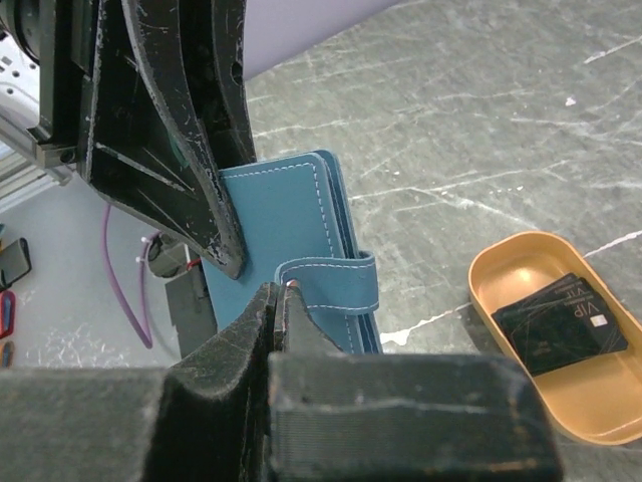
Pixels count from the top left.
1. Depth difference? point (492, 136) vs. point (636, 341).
~16.6 cm
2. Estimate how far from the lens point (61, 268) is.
~65.9 cm
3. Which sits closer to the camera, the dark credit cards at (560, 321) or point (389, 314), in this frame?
the dark credit cards at (560, 321)
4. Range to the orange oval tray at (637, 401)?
~38.1 cm
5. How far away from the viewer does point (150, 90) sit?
~15.0 cm
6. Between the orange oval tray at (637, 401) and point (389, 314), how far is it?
~22.6 cm
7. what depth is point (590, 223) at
~46.7 cm
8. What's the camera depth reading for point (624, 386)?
~38.8 cm
